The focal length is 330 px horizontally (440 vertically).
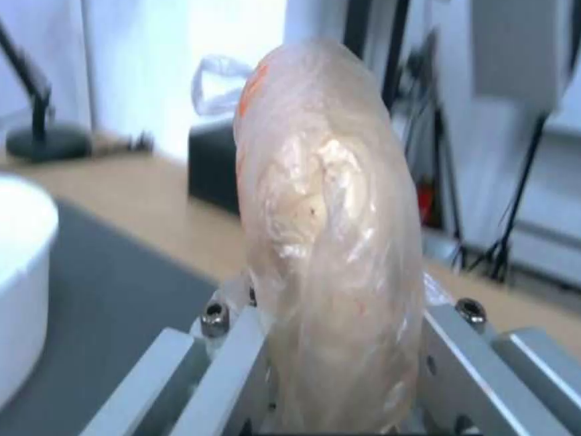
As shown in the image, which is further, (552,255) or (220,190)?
(552,255)

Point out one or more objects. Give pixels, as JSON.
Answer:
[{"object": "beige plastic-wrapped ball", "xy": [329, 235]}]

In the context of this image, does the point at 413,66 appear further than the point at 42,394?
Yes

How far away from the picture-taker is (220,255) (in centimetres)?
47.2

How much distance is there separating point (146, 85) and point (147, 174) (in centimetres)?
19.7

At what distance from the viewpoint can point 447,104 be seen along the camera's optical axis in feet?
8.00

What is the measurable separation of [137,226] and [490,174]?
8.474ft

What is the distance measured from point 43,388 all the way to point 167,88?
576 millimetres

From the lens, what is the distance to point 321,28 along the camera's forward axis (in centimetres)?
70.2

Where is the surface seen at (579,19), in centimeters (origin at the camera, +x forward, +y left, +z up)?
(125.9, -111.0, 57.2)

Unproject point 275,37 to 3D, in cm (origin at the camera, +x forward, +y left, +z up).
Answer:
(60.1, 2.9, 24.8)

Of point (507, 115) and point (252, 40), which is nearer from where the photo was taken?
point (252, 40)

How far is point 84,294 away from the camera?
0.37 m

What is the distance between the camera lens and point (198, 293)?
15.62 inches

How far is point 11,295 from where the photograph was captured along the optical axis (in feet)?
0.75

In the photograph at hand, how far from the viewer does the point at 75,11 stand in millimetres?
760

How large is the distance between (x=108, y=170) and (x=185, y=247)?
0.30m

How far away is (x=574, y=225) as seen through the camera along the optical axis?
225.4 cm
